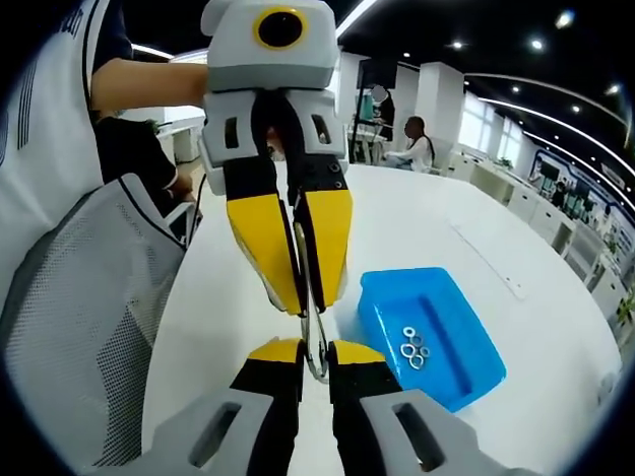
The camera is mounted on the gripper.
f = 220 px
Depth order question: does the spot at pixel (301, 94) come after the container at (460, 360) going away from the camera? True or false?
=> false
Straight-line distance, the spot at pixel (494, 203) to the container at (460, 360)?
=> A string stretched from the spot at pixel (494, 203) to the container at (460, 360) would measure 91.9 cm.
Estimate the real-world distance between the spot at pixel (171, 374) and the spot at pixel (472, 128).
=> The Euclidean distance from the spot at pixel (171, 374) to the spot at pixel (472, 128) measures 598.9 cm.
